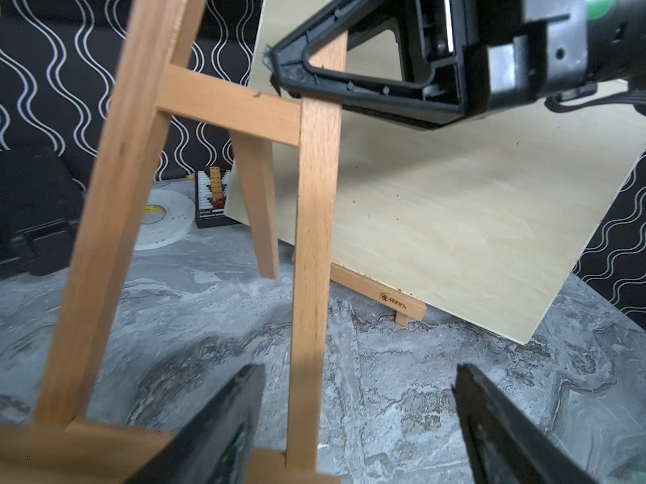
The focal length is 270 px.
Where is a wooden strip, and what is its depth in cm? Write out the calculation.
Position in the image: (199, 96)
Edge pixels: (162, 86), (299, 126)
Size in pixels = sqrt((299 - 162)^2 + (126 - 86)^2) = 143 px
True size ≈ 6.5 cm
Distance from the camera = focal length * true size / size in pixels = 270 * 6.5 / 143 = 12.3 cm
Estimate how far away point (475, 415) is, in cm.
8.1
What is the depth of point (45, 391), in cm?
13.0
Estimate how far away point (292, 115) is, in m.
0.13
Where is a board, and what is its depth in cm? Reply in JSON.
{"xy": [471, 207], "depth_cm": 32.7}
